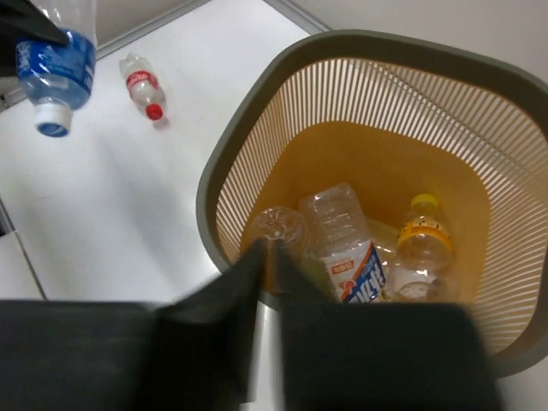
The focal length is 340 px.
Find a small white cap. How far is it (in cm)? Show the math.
Pixel: (52, 117)
Opposite edges: (53, 103), (53, 136)
Size in pixels = 136 − 103 = 33 px
Physical size ≈ 3.3 cm
Distance = focal length × physical size / size in pixels = 340 × 3.3 / 33 = 34.0 cm
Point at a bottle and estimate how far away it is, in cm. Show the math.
Pixel: (147, 94)
Opposite edges: (129, 93), (157, 80)
Size in pixels = √((157 − 129)² + (93 − 80)²) = 31 px
Physical size ≈ 5.9 cm
Distance = focal length × physical size / size in pixels = 340 × 5.9 / 31 = 64.7 cm
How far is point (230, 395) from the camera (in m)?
0.068
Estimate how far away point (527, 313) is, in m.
0.214
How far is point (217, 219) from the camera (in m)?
0.249
